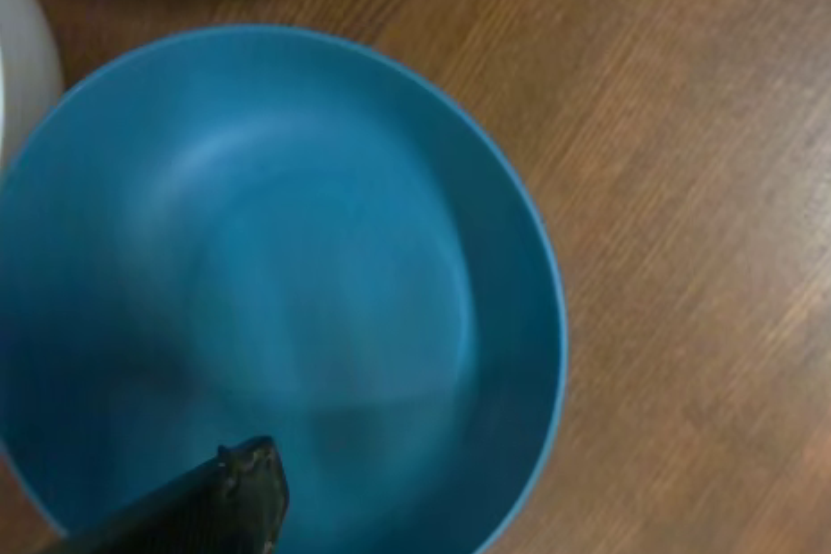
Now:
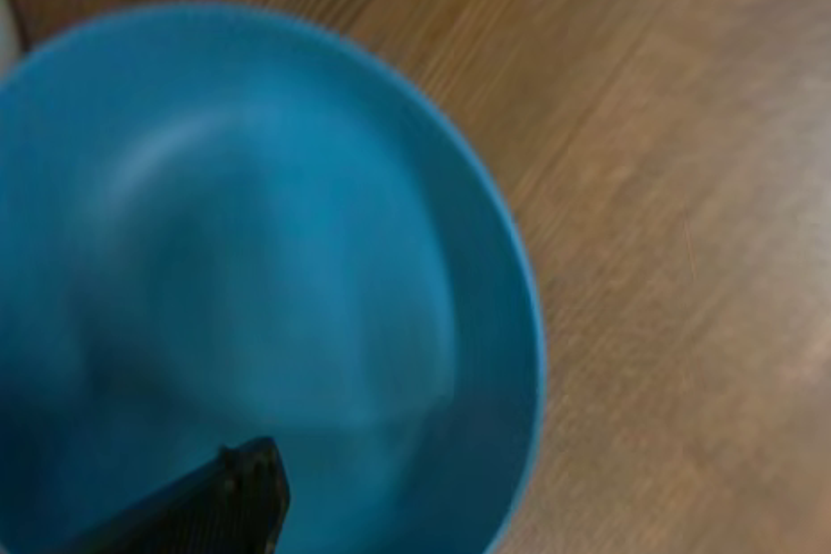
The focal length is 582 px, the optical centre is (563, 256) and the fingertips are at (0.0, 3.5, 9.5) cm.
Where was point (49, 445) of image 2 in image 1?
[94, 430]
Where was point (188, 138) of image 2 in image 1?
[221, 147]
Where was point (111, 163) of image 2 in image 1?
[151, 172]
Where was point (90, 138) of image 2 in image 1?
[133, 150]
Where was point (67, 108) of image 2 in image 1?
[114, 124]
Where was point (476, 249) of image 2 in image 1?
[492, 239]
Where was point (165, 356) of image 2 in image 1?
[196, 347]
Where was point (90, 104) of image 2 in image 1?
[135, 120]
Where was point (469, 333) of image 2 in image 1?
[486, 317]
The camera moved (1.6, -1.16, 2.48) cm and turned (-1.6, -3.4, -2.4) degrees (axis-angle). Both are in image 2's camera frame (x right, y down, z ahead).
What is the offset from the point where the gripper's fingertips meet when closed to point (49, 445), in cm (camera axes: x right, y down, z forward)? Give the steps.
Match in image 1: (94, 430)
Lens distortion: small
Without the rotation = (94, 430) rotated by (1.6, 3.4, 2.4) degrees = (145, 387)
Shift in x = 145 - 49 = 96 px
Pixels from centre = 145 - 563 = -418 px
Depth = (focal length * move right - pixels from centre * move ahead) / shift = (582 * 1.6 - (-418) * 2.48) / 96 = (931.2 - (-1036.64)) / 96 = 1967.84 / 96 = 20.5 cm
Right of the camera ≈ -18.3 cm
Down from the camera ≈ 6.7 cm
Offset = (right, down, depth) - fingertips = (-18.3, 6.7, 20.5) - (0.0, 3.5, 9.5) = (-18.3, 3.2, 11.0) cm
Between the fingers? no
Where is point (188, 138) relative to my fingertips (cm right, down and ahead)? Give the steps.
Match in image 1: (221, 147)
Lens distortion: small
Without the rotation = (221, 147) rotated by (1.6, 3.4, 2.4) degrees = (269, 121)
Shift in x = 269 - 188 = 81 px
Pixels from centre = 269 - 563 = -294 px
Depth = (focal length * move right - pixels from centre * move ahead) / shift = (582 * 1.6 - (-294) * 2.48) / 81 = (931.2 - (-729.12)) / 81 = 1660.32 / 81 = 20.5 cm
Right of the camera ≈ -13.4 cm
Down from the camera ≈ -4.2 cm
Offset = (right, down, depth) - fingertips = (-13.4, -4.2, 20.5) - (0.0, 3.5, 9.5) = (-13.4, -7.7, 11.0) cm
Between the fingers? no
